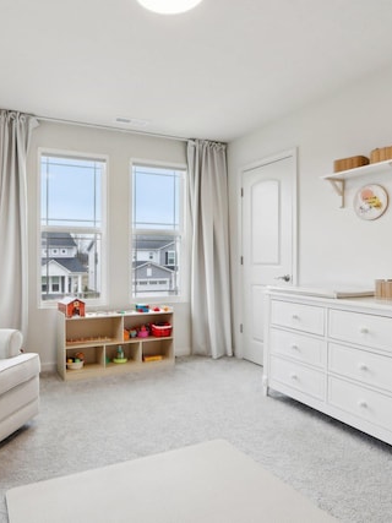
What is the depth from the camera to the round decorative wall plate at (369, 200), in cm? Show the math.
Edges: (371, 183), (371, 221)
True size across the view ≈ 27.7 cm
Size in pixels = 221 − 183 = 38 px
Focal length ≈ 380 px
Distance from the camera = focal length × true size / size in pixels = 380 × 27.7 / 38 = 277.0 cm
